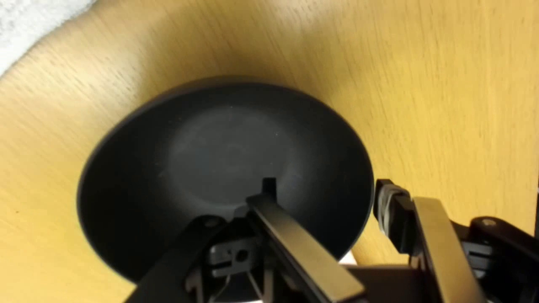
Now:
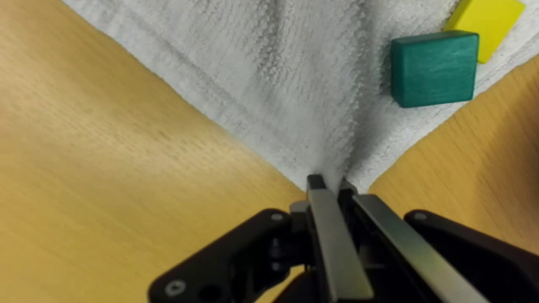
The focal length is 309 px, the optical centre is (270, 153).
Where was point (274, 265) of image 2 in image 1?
on the gripper
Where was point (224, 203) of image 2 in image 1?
out of view
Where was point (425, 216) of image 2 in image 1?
on the gripper
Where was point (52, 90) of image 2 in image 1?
out of view
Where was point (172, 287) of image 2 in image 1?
on the gripper
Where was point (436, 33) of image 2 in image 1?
out of view
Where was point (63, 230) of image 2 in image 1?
out of view
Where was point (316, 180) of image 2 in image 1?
on the gripper
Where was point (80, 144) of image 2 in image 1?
out of view
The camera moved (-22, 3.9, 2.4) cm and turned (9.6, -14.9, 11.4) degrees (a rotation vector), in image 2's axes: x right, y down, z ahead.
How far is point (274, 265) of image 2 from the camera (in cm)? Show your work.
In image 1: it moves with the camera, so can't triangulate
Estimated depth ≈ 11.9 cm
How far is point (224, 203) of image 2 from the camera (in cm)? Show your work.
In image 1: out of view, so can't triangulate
Estimated depth ≈ 22.4 cm
